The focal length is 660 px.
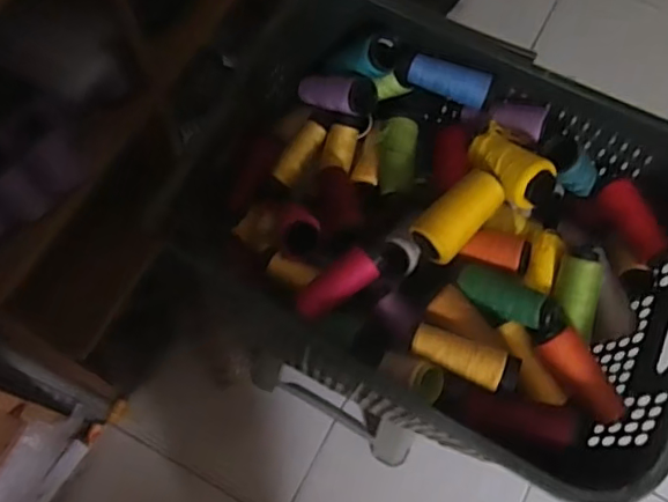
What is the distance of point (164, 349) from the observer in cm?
132.3

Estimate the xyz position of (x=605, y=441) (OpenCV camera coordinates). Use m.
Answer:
(0.281, 0.197, 0.687)

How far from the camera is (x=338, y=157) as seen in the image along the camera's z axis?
0.80 metres

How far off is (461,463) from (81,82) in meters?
0.96

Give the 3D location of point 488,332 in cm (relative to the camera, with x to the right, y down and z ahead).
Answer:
(15.6, 8.2, 66.7)

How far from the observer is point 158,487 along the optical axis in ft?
4.24

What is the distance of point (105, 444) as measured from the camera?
1286mm

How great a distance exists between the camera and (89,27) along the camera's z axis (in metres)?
0.70

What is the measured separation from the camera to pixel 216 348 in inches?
52.26

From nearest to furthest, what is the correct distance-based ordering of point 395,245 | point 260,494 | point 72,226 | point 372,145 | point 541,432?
point 541,432 → point 395,245 → point 372,145 → point 72,226 → point 260,494

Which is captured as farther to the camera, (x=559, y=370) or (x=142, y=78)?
(x=142, y=78)

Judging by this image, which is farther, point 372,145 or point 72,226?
point 72,226

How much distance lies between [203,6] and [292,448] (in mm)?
834

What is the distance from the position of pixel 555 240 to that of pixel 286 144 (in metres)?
0.34

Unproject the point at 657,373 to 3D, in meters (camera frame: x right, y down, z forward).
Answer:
(0.332, 0.125, 0.678)

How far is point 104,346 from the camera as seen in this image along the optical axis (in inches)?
50.07

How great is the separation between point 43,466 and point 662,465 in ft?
3.32

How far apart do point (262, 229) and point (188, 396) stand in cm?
61.8

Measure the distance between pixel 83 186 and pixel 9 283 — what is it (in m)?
0.14

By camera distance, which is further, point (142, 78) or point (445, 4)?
point (445, 4)

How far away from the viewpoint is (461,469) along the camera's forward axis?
1276mm

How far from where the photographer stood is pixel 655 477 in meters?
0.58

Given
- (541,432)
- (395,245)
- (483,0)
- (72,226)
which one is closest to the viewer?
(541,432)
